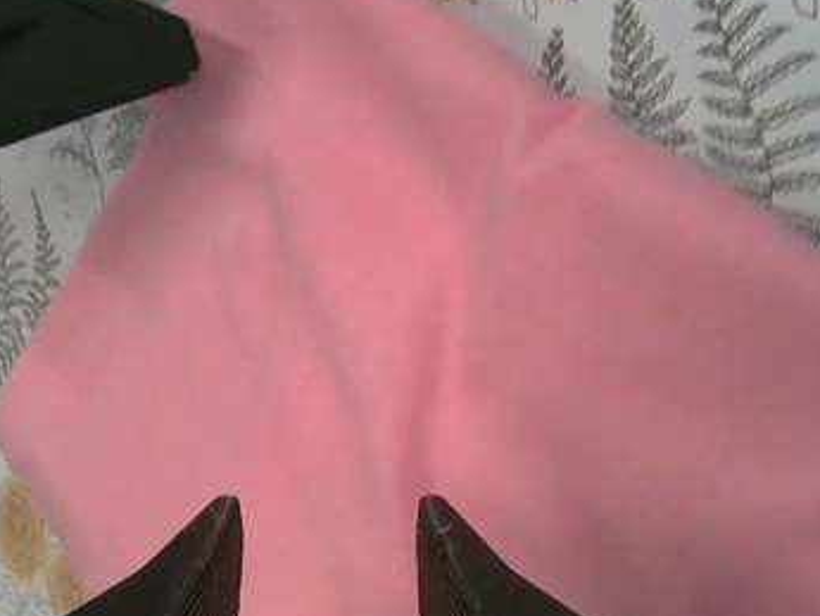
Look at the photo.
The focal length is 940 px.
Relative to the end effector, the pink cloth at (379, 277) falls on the right.
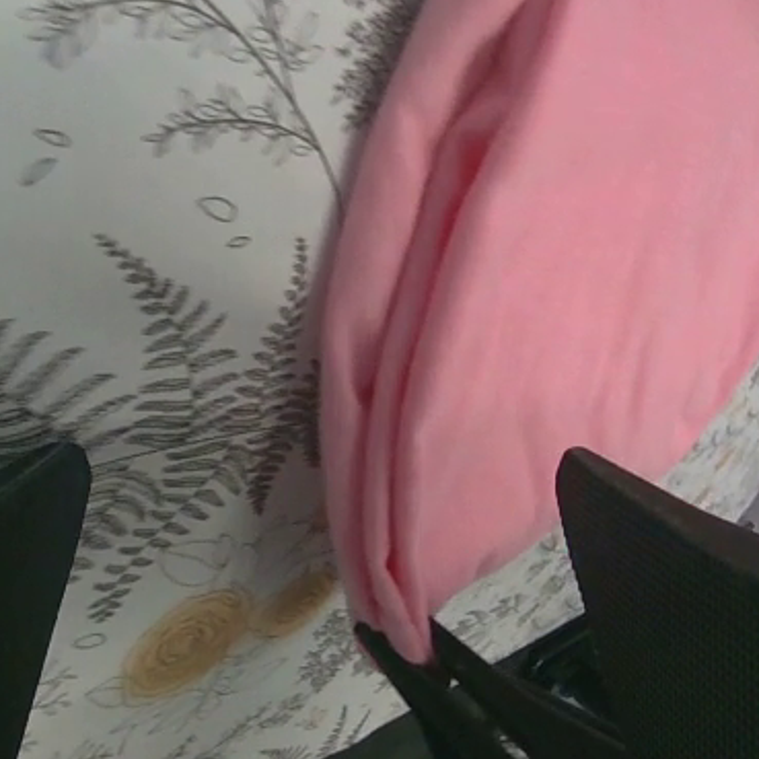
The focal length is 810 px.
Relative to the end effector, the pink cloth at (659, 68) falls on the right.
